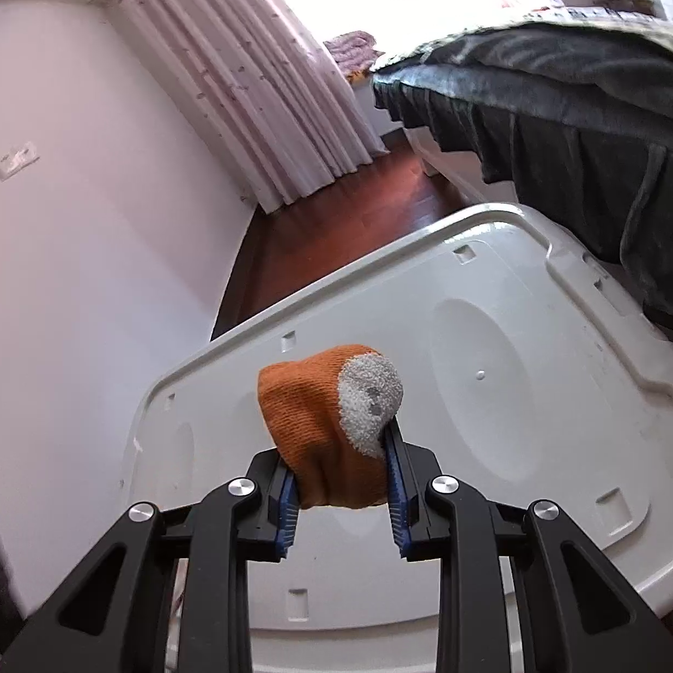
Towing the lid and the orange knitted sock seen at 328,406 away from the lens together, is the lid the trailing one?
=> no
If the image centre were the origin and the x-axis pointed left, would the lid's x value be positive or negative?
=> negative
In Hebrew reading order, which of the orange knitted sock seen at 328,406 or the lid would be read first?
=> the lid
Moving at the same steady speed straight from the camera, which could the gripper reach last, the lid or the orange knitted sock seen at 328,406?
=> the lid
